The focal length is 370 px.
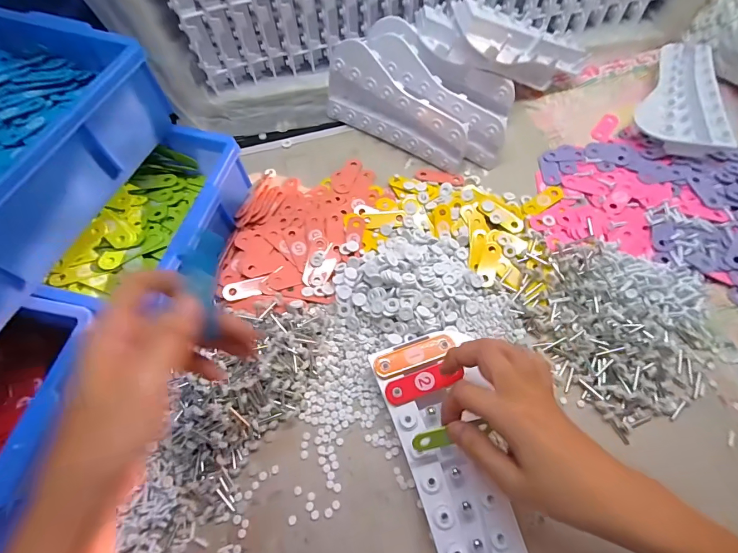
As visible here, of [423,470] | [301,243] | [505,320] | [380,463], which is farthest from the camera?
[301,243]

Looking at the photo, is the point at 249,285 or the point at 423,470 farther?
the point at 249,285

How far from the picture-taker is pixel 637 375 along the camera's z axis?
1.244 ft

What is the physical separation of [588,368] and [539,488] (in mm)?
187

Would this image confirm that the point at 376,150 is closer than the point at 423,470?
No

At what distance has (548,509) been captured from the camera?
0.260 meters

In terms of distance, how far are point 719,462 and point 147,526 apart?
21.81 inches

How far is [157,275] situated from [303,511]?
0.875 feet

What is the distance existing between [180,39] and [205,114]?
102 mm

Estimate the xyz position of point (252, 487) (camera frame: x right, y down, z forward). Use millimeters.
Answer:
(-116, 211, 372)

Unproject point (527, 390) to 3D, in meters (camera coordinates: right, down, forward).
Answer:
(0.123, 0.089, 0.290)

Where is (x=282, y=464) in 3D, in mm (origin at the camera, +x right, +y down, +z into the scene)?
(-89, 193, 381)

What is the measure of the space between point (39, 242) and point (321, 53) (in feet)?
1.589

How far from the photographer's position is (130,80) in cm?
38.9

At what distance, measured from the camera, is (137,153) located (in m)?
0.429

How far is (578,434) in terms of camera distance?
278 mm

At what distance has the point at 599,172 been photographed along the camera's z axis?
0.515 m

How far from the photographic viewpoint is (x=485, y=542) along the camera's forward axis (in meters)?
0.315

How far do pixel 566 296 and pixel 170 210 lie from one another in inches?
19.86

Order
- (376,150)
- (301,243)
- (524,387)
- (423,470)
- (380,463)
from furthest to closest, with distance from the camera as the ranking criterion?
(376,150), (301,243), (380,463), (423,470), (524,387)

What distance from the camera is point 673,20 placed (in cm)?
60.4

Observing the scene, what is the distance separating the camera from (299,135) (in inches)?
23.12

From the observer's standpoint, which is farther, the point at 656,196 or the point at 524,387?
the point at 656,196
